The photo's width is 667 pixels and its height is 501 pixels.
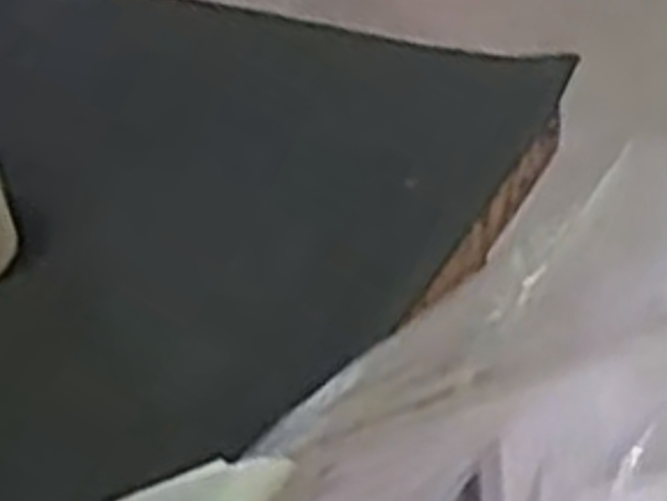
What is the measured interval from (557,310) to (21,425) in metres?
0.306

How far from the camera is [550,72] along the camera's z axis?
33.09 inches

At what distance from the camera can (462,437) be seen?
3.132ft

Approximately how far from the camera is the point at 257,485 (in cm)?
63.5

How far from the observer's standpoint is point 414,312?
2.434 ft

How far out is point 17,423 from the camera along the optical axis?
2.239ft

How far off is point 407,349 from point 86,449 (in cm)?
14.7

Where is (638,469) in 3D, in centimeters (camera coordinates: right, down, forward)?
(26.9, 19.5, 132.5)

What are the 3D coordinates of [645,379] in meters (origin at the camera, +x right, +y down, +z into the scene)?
(0.263, 0.110, 1.266)

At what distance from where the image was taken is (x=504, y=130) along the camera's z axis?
2.629ft

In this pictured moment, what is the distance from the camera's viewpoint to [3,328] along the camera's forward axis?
731mm

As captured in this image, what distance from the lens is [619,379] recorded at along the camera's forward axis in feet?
4.080

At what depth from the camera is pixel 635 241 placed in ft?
2.797

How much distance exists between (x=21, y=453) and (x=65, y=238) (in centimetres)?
13.6

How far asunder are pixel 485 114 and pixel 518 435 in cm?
42.3

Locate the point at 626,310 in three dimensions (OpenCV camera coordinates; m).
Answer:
(0.172, 0.036, 0.879)
